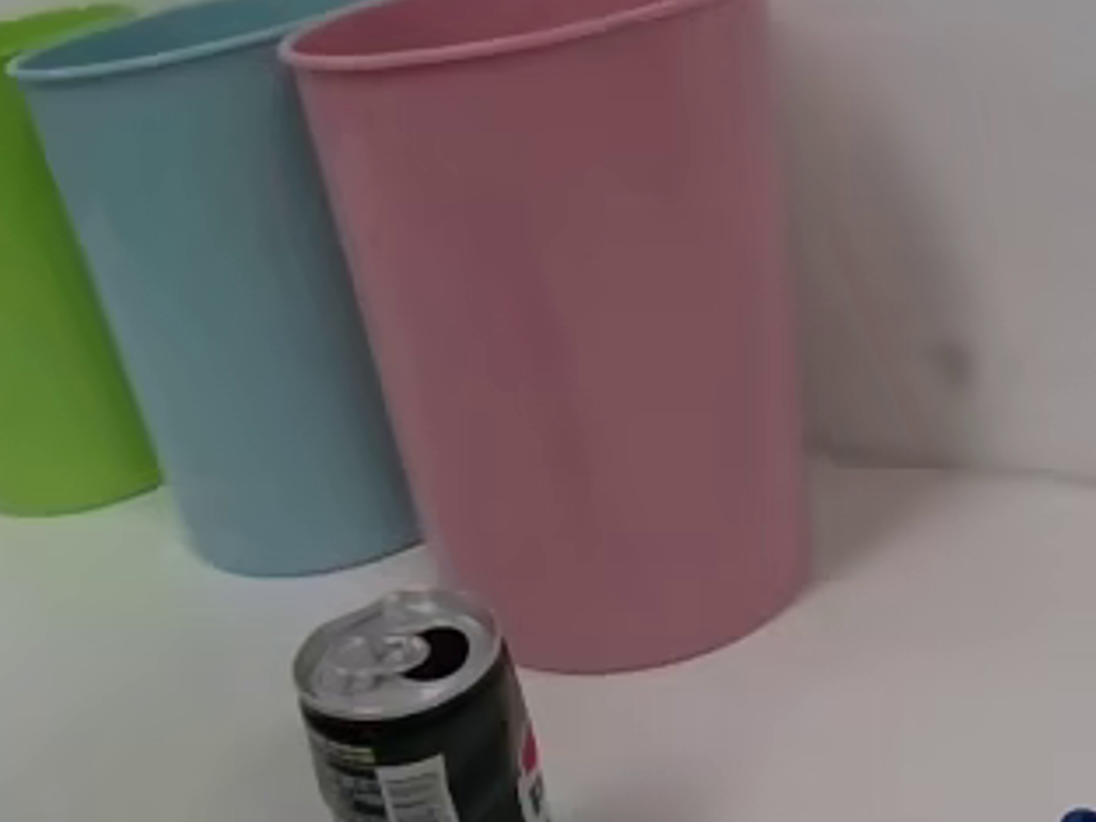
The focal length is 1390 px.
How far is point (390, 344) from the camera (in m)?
0.464
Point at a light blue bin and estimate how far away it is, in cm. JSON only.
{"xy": [197, 194], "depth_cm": 50.9}
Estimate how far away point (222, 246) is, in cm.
51.8
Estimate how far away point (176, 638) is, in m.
0.566
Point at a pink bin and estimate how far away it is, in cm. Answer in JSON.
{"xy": [565, 246], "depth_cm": 41.4}
